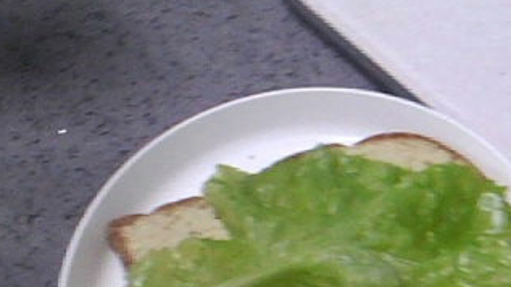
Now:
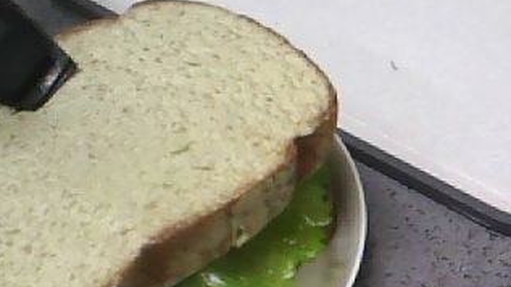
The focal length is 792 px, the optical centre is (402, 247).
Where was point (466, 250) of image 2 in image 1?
out of view
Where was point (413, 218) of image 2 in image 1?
out of view
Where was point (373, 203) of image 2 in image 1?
out of view
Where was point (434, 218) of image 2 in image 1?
out of view
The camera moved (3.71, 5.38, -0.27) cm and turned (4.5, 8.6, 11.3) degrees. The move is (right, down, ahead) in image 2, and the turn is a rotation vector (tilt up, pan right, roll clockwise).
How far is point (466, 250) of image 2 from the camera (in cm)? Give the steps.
In image 1: out of view, so can't triangulate
Depth ≈ 32.3 cm
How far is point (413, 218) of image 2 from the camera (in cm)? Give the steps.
In image 1: out of view, so can't triangulate
Depth ≈ 33.1 cm
